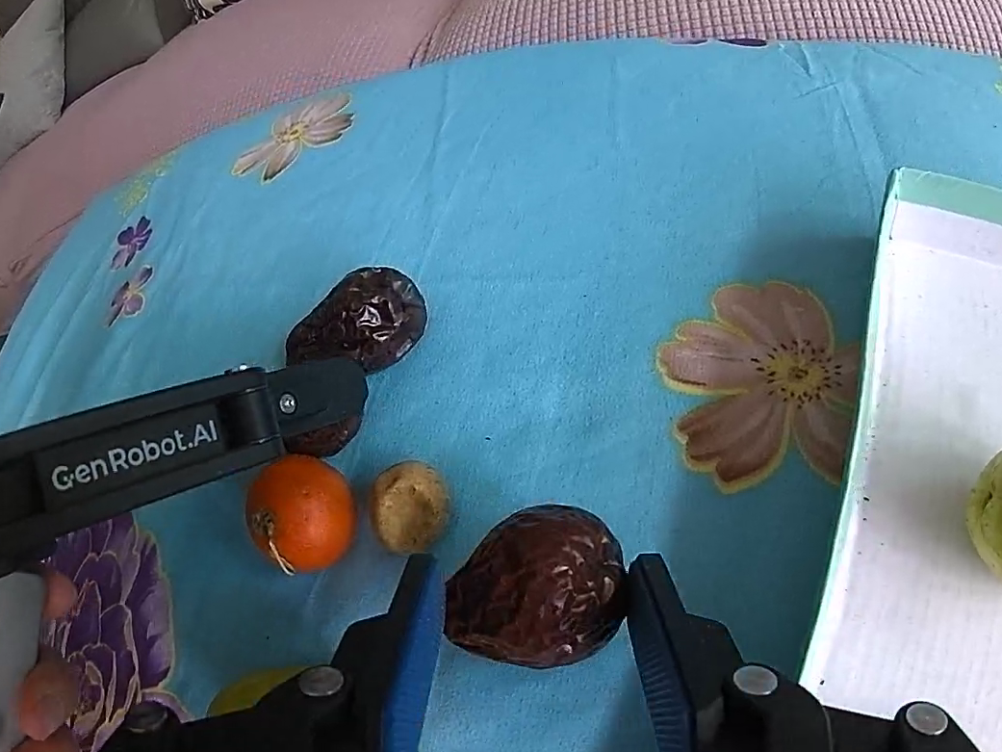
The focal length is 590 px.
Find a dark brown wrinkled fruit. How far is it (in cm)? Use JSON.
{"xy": [540, 589], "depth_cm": 10.4}
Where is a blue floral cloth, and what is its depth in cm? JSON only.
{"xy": [636, 233], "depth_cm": 20.5}
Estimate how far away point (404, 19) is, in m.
0.44
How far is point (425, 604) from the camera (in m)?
0.10
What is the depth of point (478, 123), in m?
0.26
